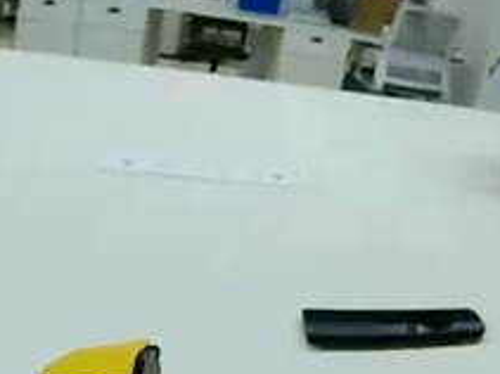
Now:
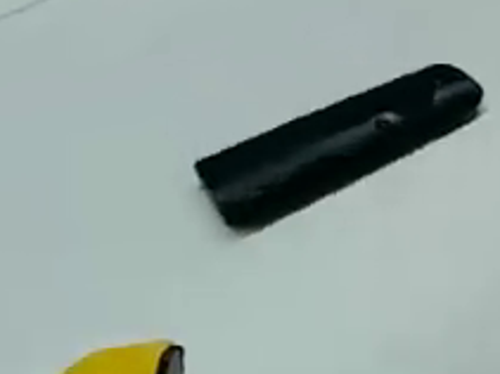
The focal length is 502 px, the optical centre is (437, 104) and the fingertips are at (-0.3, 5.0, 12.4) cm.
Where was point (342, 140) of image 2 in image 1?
[386, 329]
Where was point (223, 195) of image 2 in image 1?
[312, 329]
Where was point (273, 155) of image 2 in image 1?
[345, 321]
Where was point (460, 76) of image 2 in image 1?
[475, 319]
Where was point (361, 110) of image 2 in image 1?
[405, 317]
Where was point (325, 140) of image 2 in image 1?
[376, 326]
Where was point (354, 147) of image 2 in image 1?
[390, 333]
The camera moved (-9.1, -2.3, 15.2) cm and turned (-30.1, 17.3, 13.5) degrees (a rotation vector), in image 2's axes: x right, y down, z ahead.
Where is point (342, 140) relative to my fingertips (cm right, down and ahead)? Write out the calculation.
In image 1: (386, 329)
Lens distortion: large, but it mostly cancels out here
Without the rotation = (386, 329) rotated by (30.1, -17.3, -13.5) degrees = (257, 81)
Shift in x = 257 - 342 = -85 px
Pixels from centre = 257 - 437 = -180 px
Depth = (focal length * move right - pixels from centre * move ahead) / shift = (502 * (-9.1) - (-180) * 15.2) / (-85) = (-4568.2 - (-2736)) / (-85) = -1832.2 / (-85) = 21.6 cm
Right of the camera = (x - centre x) * depth / focal length = (342 - 437) * 21.6 / 502 = -4.1 cm
Down from the camera = (y - centre y) * depth / focal length = (140 - 104) * 21.6 / 502 = 1.5 cm
Offset = (right, down, depth) - fingertips = (-4.1, 1.5, 21.6) - (-0.3, 5.0, 12.4) = (-3.8, -3.5, 9.2) cm
Between the fingers? no
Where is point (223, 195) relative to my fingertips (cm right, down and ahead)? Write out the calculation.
In image 1: (312, 329)
Lens distortion: too large to triangulate
Estimated depth ~ 18.3 cm
Right of the camera ~ -8.4 cm
Down from the camera ~ 3.6 cm
Offset = (right, down, depth) - fingertips = (-8.4, 3.6, 18.3) - (-0.3, 5.0, 12.4) = (-8.1, -1.4, 5.9) cm
Between the fingers? no
